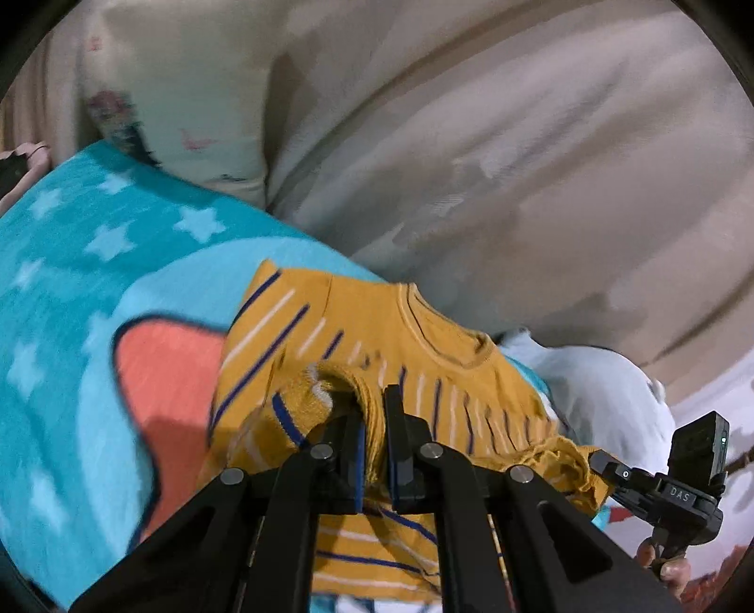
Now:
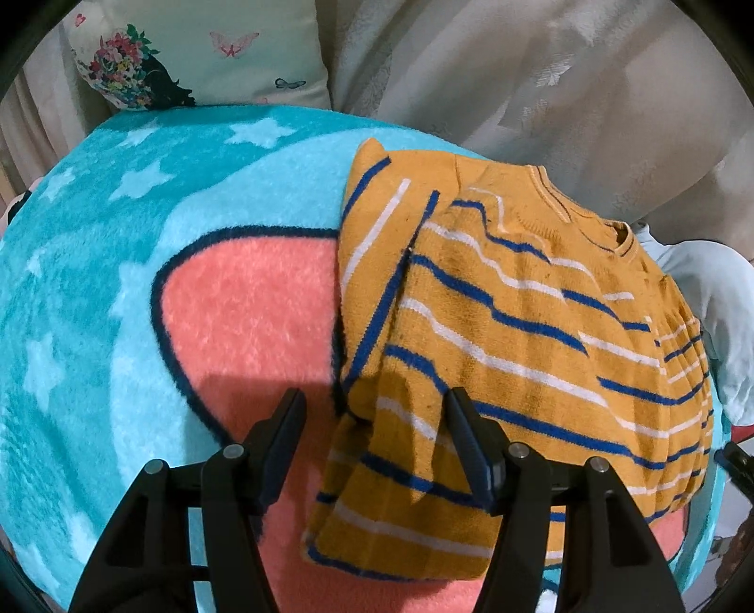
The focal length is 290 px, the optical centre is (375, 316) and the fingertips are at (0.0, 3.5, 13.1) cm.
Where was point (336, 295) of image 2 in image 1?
[218, 375]
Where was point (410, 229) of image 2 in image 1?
[277, 336]
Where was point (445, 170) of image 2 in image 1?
[320, 288]
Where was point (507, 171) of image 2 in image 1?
[376, 290]
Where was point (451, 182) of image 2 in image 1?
[321, 300]
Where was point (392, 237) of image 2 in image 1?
[262, 340]
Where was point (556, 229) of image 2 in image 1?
[406, 343]
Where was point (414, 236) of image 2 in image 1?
[278, 341]
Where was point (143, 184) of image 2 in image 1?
[112, 246]
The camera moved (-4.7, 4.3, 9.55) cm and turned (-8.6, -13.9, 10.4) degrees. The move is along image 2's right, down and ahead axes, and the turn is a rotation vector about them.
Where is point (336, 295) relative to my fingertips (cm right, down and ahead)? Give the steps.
Match in image 1: (218, 375)
Lens distortion: too large to triangulate
Depth: about 14.6 cm
Right of the camera = (x - centre x) * depth / focal length = (336 - 375) * 14.6 / 290 = -2.0 cm
Down from the camera = (y - centre y) * depth / focal length = (295 - 316) * 14.6 / 290 = -1.1 cm
From the fingertips = (right, down, depth) - fingertips = (-2.0, -1.1, 14.6) - (0.0, 3.5, 13.1) = (-2.0, -4.6, 1.5) cm
Between the fingers? no
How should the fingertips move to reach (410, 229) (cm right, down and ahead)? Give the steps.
Match in image 1: (277, 336)
Lens distortion: too large to triangulate
Depth: about 14.0 cm
Right of the camera: about 1.7 cm
Down from the camera: about -4.4 cm
From the fingertips = (right, down, depth) - fingertips = (1.7, -4.4, 14.0) - (0.0, 3.5, 13.1) = (1.7, -7.9, 0.9) cm
Between the fingers? no
